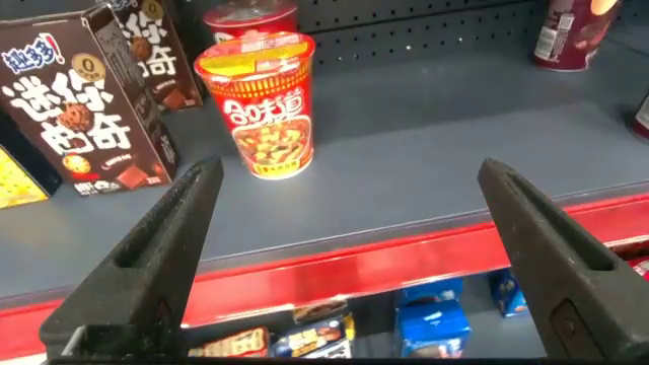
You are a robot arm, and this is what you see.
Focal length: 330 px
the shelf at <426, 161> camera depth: 0.30 metres.
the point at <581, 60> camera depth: 0.40 metres.
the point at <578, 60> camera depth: 0.40 metres.
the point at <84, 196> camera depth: 0.31 metres.
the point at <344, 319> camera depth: 0.47 metres.
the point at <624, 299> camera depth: 0.07 metres.
